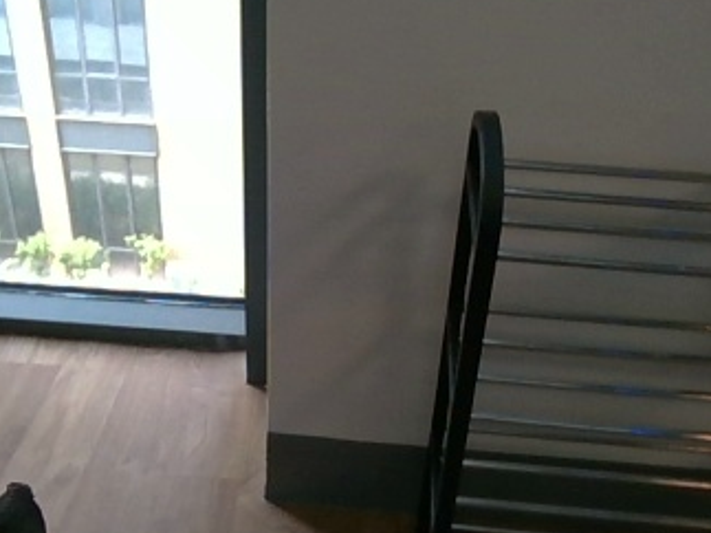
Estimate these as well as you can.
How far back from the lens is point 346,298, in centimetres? That's 85.8 centimetres.
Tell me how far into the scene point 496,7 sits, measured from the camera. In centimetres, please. Looks like 70.6 centimetres.
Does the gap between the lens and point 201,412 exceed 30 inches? Yes.
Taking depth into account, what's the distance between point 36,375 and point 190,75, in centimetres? roughly 48.6 centimetres
